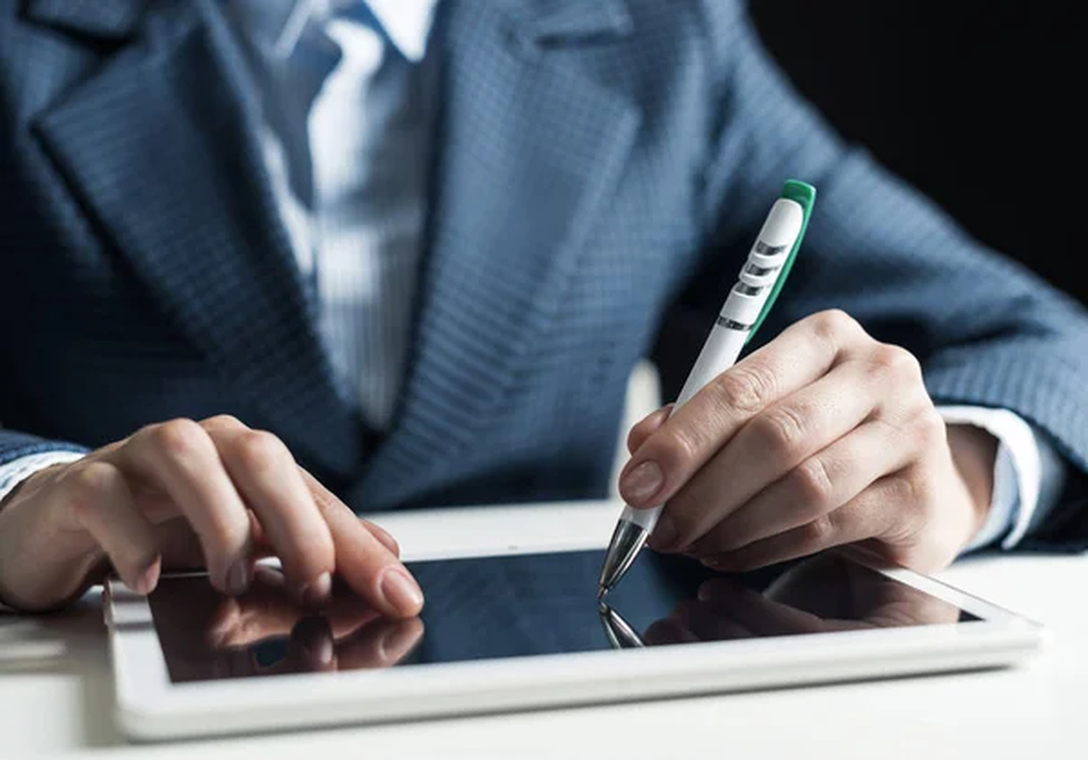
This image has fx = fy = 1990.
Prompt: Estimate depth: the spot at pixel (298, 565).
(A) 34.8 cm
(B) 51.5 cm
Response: (B) 51.5 cm

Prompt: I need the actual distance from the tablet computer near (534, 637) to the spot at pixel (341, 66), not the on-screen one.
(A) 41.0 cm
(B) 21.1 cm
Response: (A) 41.0 cm

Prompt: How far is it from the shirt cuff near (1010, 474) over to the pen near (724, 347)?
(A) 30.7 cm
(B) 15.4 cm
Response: (B) 15.4 cm

